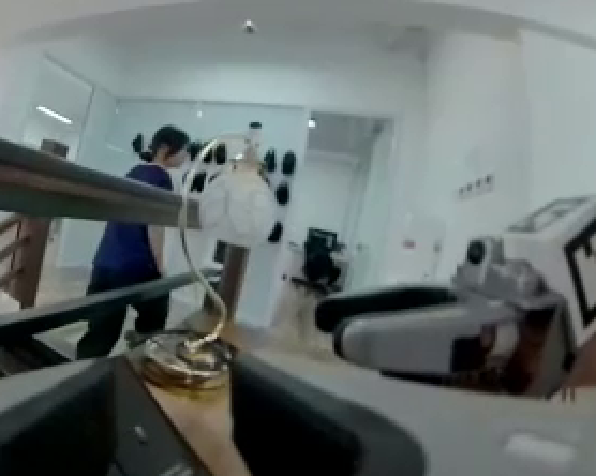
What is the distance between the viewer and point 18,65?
2.10m

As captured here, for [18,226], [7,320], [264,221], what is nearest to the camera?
[7,320]

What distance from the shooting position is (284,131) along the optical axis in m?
3.82

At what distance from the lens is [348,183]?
5429mm

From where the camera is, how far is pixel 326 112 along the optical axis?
3826 mm

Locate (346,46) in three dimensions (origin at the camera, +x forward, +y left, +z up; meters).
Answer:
(3.776, -0.728, 2.292)

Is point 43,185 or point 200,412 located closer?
point 43,185

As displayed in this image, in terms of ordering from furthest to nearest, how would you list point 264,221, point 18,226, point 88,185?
point 18,226
point 264,221
point 88,185

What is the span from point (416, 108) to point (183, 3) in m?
3.02

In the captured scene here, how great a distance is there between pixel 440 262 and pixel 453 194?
0.56m

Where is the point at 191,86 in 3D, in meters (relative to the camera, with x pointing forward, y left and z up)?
(3.767, 1.262, 1.975)

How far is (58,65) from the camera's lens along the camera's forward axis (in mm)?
2763

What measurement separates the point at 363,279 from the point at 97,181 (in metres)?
4.50

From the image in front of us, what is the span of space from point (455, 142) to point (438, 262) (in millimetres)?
1031

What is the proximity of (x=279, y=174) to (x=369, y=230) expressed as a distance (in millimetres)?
1755

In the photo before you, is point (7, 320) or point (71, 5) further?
point (71, 5)

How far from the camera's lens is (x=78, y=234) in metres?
3.51

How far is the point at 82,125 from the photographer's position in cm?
340.9

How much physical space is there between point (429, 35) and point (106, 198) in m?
4.55

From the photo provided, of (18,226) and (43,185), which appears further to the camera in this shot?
(18,226)

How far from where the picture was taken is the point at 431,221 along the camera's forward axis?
2987 millimetres

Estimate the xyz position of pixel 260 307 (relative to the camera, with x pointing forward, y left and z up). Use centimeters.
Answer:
(381.7, 40.7, -81.4)

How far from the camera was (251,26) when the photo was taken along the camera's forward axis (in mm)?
3282
